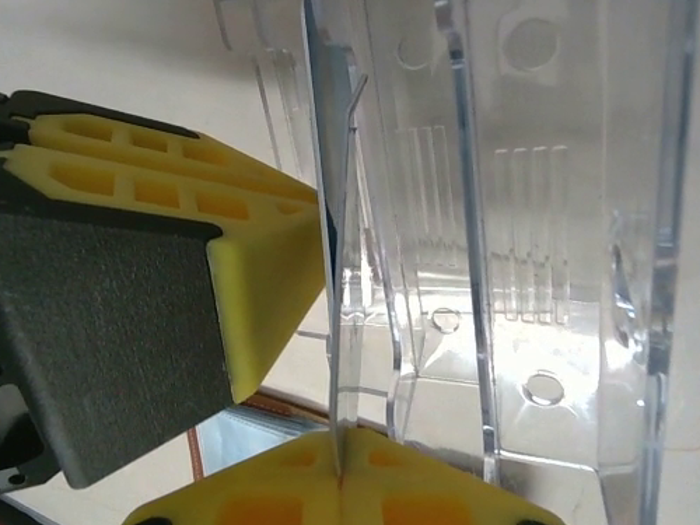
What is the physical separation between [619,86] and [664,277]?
54mm

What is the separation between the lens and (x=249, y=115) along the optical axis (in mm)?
182

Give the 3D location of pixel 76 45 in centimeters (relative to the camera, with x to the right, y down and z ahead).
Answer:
(-10.1, -8.0, 19.8)

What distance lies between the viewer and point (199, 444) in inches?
10.90

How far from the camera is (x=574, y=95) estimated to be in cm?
14.1

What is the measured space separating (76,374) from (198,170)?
46 millimetres

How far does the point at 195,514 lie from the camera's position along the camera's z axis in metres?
0.063

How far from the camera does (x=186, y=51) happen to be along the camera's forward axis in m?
0.181

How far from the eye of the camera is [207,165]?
11.3cm

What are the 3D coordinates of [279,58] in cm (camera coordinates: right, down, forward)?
(-2.2, -6.3, 16.9)

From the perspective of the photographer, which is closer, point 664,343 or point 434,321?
point 664,343

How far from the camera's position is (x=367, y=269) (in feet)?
0.628

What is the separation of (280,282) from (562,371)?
119 millimetres

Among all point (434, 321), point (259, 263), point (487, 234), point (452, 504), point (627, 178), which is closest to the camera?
point (452, 504)

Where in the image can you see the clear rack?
(548, 205)

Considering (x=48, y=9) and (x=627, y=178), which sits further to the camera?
(x=48, y=9)

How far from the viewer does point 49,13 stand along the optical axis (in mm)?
196

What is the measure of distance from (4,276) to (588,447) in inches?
7.16
